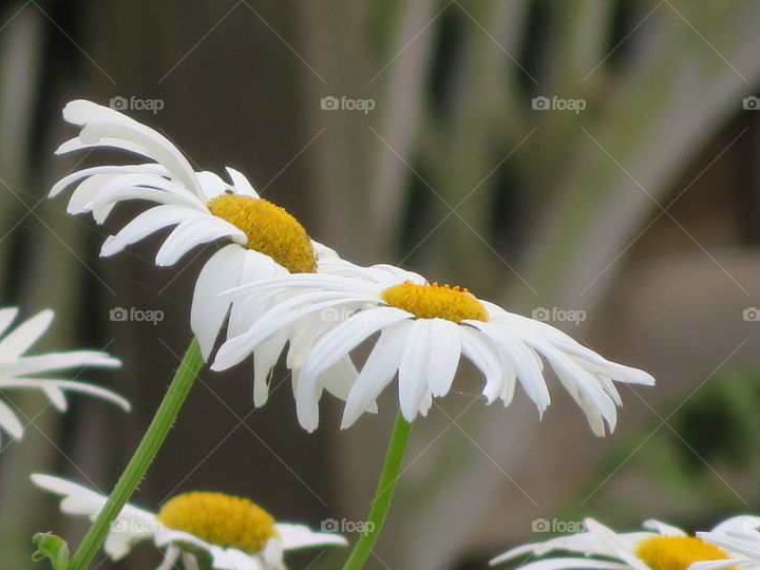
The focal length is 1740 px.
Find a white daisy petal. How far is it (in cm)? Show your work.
Position in the image: (212, 297)
Edge pixels: (204, 359), (229, 244)
Apparent size = √((229 − 204)² + (359 − 244)²) = 118 px
True size ≈ 2.2 cm
Distance = focal length × true size ÷ apparent size = 1740 × 2.2 ÷ 118 = 32.4 cm
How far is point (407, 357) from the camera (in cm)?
32.3
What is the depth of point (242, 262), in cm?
34.1
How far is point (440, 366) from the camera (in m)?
0.321
